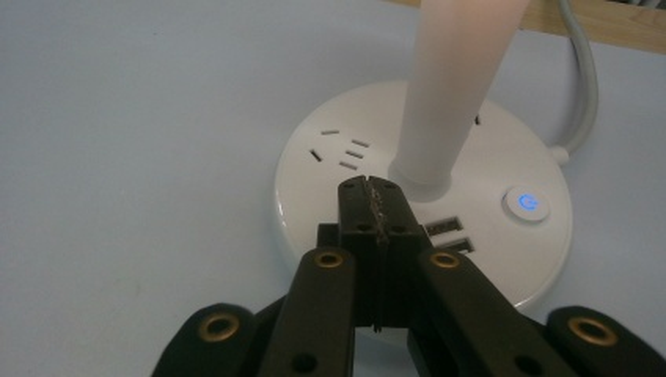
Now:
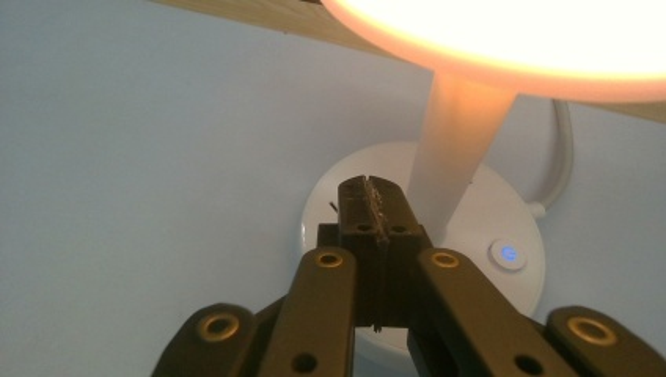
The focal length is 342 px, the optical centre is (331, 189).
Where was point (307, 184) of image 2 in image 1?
[285, 140]
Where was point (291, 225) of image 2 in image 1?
[267, 187]
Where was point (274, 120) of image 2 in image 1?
[247, 72]
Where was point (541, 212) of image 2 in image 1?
[564, 158]
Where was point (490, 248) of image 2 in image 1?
[505, 197]
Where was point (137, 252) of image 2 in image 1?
[87, 224]
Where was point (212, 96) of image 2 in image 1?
[178, 50]
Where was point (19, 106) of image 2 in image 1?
out of view
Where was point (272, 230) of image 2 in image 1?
[244, 193]
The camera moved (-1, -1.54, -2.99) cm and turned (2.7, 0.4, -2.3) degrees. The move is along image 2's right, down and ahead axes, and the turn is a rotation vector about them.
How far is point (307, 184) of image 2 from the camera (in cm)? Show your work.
Match in image 1: (285, 140)
Lens distortion: small
Without the rotation = (285, 140) rotated by (-2.7, -0.4, 2.3) degrees = (285, 154)
Disparity in y = 154 - 184 = -30 px
Pixels from centre = 154 - 189 = -35 px
Depth = (focal length * move down - pixels from centre * move ahead) / disparity = (342 * (-1.54) - (-35) * (-2.99)) / (-30) = (-526.68 - 104.65) / (-30) = -631.33 / (-30) = 21.0 cm
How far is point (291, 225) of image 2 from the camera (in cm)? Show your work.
Match in image 1: (267, 187)
Lens distortion: small
Without the rotation = (267, 187) rotated by (-2.7, -0.4, 2.3) degrees = (264, 201)
Disparity in x = 264 - 291 = -27 px
Pixels from centre = 264 - 331 = -67 px
Depth = (focal length * move right - pixels from centre * move ahead) / disparity = (342 * (-1) - (-67) * (-2.99)) / (-27) = (-342 - 200.33) / (-27) = -542.33 / (-27) = 20.1 cm
